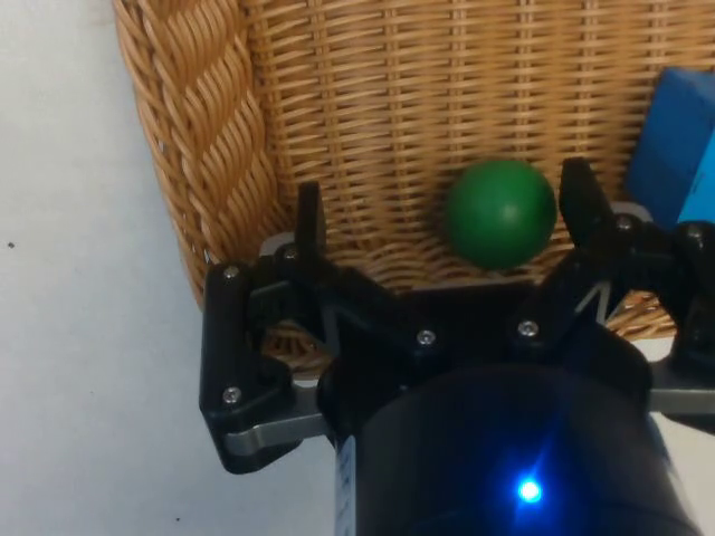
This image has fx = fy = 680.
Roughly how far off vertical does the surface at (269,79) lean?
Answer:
87°.
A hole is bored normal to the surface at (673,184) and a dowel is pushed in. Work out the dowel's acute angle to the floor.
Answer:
0°.
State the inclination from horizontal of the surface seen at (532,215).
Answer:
23°.
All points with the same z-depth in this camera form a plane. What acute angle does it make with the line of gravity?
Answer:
61°.
